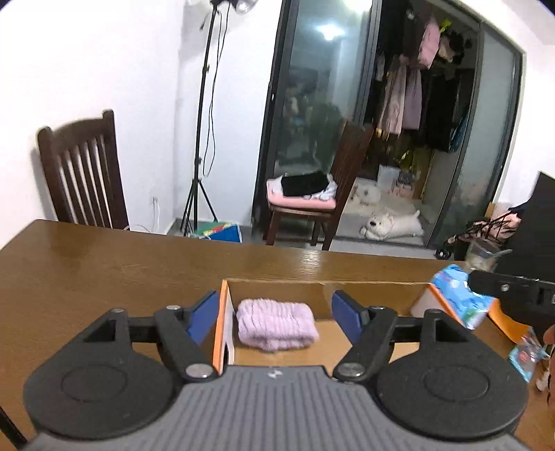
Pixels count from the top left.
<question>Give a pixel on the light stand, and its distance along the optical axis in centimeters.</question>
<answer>(199, 127), 136.0 centimeters</answer>
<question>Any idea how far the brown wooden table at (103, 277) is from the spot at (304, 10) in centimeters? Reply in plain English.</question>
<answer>Somewhere around 183.7 centimeters.</answer>
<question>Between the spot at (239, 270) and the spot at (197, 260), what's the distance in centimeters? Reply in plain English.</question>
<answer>They're about 7.9 centimeters apart.</answer>
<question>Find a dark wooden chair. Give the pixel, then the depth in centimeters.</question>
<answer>(83, 170), 61.3 centimeters</answer>
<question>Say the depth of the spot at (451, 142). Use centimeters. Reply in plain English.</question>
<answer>About 259.5 centimeters from the camera.</answer>
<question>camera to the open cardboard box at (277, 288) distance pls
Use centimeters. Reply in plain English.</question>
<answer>Looks like 34.0 centimeters.</answer>
